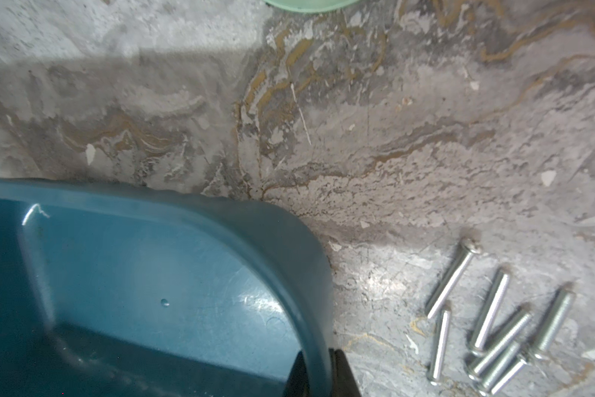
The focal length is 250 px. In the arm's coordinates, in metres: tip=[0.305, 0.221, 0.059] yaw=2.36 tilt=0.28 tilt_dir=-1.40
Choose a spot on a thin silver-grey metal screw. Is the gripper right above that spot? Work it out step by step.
Thin silver-grey metal screw: pixel (470, 248)
Spot straight below the gripper: (345, 291)
Offset right in the picture ≈ 0.057 m
Offset up in the picture ≈ 0.032 m
Picture right, in the arm's axes = (cos(yaw), sin(yaw)) = (cos(2.36), sin(2.36)) = (-0.710, 0.704)
Picture up, in the arm's axes = (-sin(yaw), cos(yaw)) = (-0.704, -0.710)
Move = offset right * picture right + offset up * picture up = 0.057 * (-0.710, 0.704) + 0.032 * (-0.704, -0.710) = (-0.063, 0.017) m
Target = tip + move = (0.305, 0.221) + (-0.063, 0.017) = (0.242, 0.238) m
Distance to move = sqrt((-0.063)^2 + 0.017^2) = 0.065 m
Lined up (within 0.02 m)? 0.065 >= 0.02, so no
